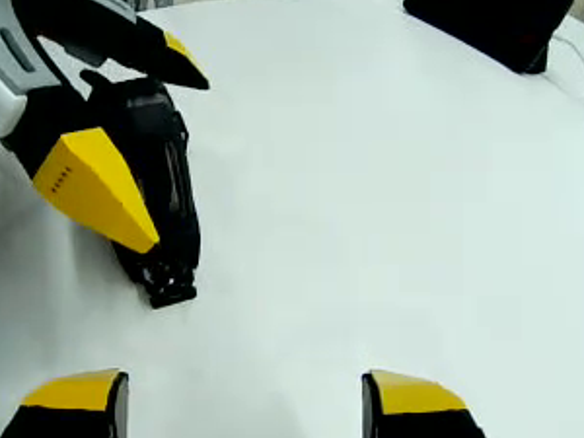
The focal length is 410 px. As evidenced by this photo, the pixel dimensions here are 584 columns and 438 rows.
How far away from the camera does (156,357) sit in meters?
0.18

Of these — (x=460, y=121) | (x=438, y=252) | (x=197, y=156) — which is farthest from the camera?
(x=460, y=121)

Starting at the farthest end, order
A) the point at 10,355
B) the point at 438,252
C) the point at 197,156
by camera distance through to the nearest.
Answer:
the point at 197,156, the point at 438,252, the point at 10,355

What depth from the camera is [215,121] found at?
31.0 centimetres

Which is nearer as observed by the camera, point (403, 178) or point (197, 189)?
point (197, 189)

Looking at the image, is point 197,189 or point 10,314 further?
point 197,189

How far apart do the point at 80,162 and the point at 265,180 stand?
0.15 m

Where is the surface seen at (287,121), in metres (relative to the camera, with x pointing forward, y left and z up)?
(0.319, 0.003, 0.076)

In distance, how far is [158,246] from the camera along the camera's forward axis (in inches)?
7.49

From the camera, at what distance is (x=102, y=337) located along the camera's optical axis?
18.1 cm

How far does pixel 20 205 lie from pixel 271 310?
0.18 m

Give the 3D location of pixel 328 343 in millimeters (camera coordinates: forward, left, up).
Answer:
(193, -18, -60)

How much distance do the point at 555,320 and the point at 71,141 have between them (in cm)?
26.5

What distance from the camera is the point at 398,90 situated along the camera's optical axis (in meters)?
0.37

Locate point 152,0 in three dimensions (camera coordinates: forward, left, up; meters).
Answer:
(0.896, 0.340, 0.550)

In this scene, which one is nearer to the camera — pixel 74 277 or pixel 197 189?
pixel 74 277

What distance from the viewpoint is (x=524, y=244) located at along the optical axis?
24.8 cm

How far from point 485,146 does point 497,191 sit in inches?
2.22

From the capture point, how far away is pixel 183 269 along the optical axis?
0.20 metres

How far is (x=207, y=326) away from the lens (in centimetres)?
19.4

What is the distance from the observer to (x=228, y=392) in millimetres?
172

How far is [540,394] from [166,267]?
0.21 meters

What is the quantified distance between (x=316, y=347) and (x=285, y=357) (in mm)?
16
